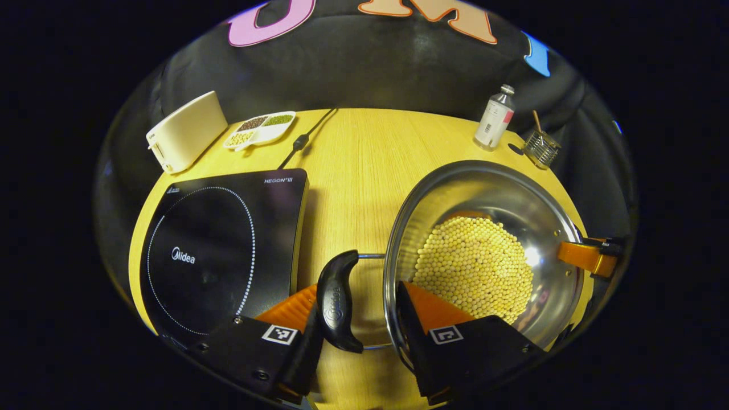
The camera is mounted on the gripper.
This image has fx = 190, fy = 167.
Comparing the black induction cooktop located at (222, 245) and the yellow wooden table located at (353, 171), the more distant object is the yellow wooden table.
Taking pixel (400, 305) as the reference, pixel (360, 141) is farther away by 19.7 cm.
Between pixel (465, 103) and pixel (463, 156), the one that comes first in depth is pixel (463, 156).
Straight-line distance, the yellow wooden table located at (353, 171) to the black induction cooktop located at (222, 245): 20.1 cm.
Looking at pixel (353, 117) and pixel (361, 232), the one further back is pixel (353, 117).
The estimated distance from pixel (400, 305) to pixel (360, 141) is 29.1 cm.
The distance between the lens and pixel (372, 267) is 17.9 cm.
